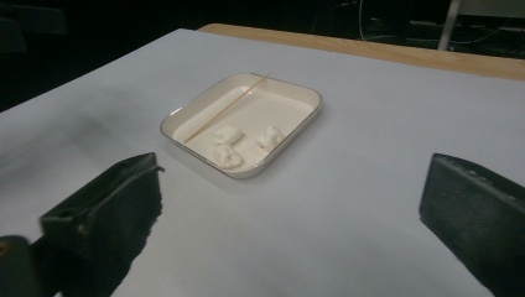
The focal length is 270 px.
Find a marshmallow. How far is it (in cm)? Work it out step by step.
Position in the image: (228, 157)
Opposite edges: (216, 146), (236, 166)
Size in the image = sqrt((236 - 216)^2 + (166 - 146)^2) = 28 px
Real size ≈ 2.9 cm
Distance = focal length * real size / size in the image = 270 * 2.9 / 28 = 28.0 cm
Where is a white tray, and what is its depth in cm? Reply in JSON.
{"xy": [281, 104], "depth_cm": 33.6}
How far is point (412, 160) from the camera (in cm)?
24.1
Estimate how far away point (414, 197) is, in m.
0.213
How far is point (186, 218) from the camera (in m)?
0.234
